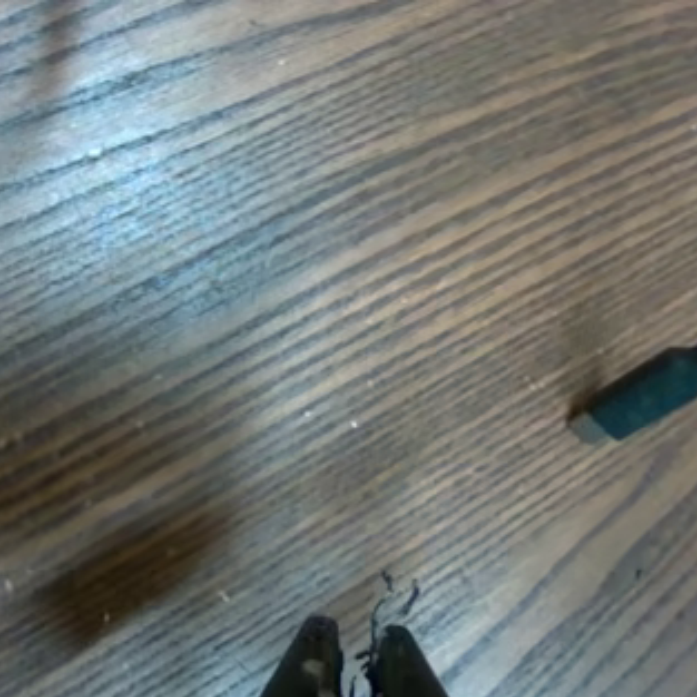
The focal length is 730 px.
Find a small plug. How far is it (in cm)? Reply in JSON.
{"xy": [664, 381], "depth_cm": 16.8}
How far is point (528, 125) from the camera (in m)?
0.159
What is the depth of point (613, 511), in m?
0.173
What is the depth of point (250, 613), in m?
0.145
